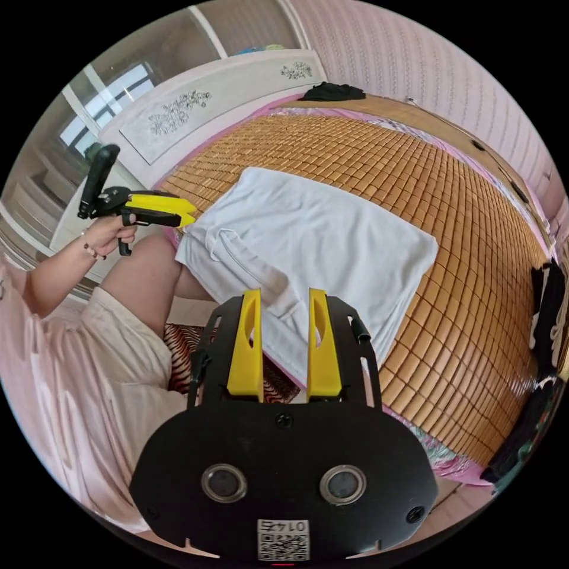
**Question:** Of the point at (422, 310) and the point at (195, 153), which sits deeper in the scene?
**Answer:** point at (195, 153)

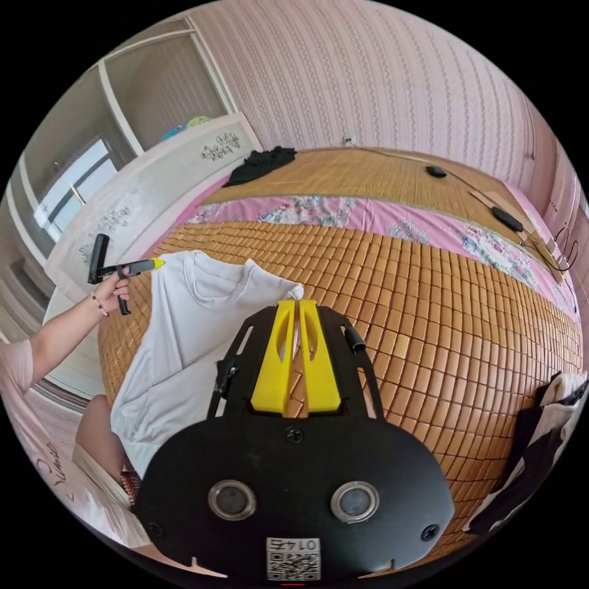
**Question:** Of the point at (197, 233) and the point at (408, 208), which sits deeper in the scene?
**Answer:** point at (197, 233)

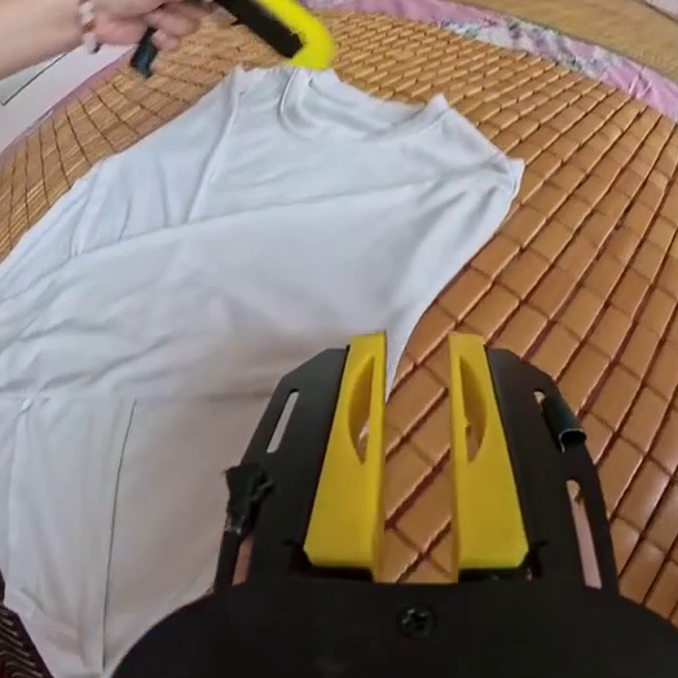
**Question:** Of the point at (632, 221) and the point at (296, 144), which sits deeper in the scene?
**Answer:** point at (296, 144)

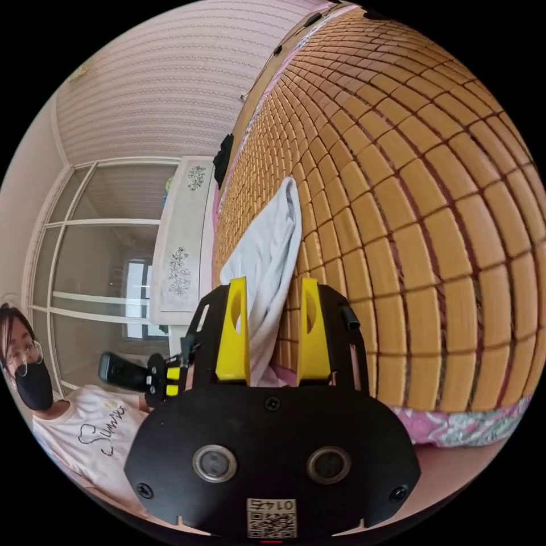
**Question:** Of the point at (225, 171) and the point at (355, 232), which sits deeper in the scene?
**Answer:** point at (225, 171)

